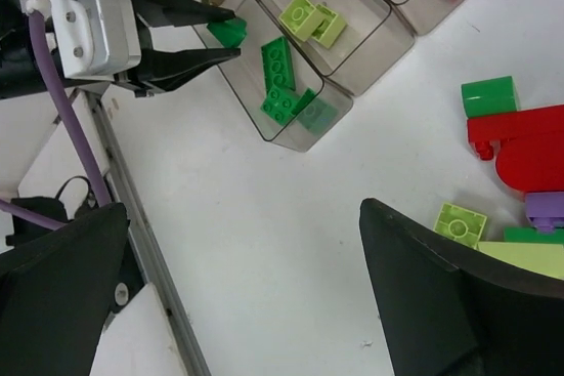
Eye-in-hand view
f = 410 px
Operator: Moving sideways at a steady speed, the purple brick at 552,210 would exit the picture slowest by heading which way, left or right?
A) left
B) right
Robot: A
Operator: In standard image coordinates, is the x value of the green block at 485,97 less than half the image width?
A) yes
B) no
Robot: B
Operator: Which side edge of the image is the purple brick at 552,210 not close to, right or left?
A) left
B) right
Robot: A
